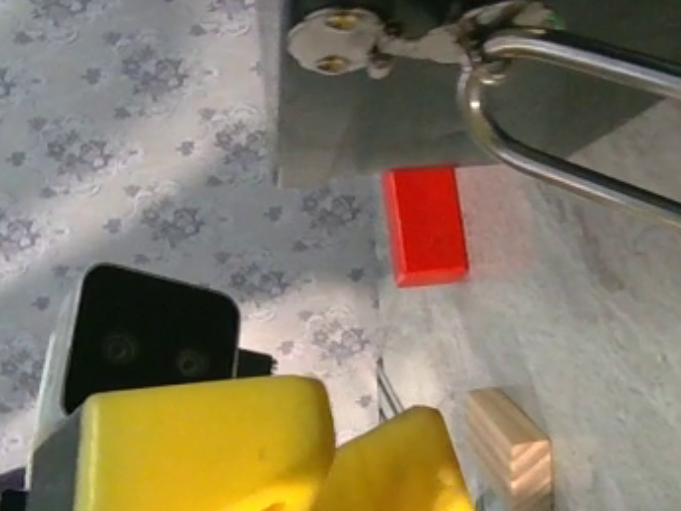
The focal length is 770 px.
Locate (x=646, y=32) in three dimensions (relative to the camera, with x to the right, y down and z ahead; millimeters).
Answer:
(49, -36, 124)

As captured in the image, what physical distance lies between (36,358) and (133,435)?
1.923ft

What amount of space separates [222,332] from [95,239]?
18.12 inches

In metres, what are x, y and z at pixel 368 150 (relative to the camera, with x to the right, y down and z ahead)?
(0.007, -0.024, 0.182)

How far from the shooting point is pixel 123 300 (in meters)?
0.192

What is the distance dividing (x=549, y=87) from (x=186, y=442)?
0.098 metres

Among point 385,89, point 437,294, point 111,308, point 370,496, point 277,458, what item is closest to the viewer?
point 277,458

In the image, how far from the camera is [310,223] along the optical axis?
0.653 metres

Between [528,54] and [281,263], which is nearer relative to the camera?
[528,54]

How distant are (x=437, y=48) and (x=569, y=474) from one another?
6.86 inches

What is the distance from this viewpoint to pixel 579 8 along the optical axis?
0.365 ft

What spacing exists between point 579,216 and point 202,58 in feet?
1.511

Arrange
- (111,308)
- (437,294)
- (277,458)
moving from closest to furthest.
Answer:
1. (277,458)
2. (111,308)
3. (437,294)

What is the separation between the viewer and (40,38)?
1.987 ft

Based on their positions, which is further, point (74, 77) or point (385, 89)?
point (74, 77)

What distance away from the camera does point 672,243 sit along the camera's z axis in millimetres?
170

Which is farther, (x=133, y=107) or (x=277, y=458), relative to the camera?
(x=133, y=107)

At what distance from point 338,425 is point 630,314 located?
51.6 centimetres

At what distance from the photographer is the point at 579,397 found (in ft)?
0.755

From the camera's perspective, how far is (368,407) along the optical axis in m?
0.684

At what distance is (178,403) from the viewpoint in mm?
106

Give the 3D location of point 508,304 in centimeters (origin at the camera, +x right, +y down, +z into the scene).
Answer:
(6.4, 1.9, 29.2)

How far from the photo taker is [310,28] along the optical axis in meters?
0.104
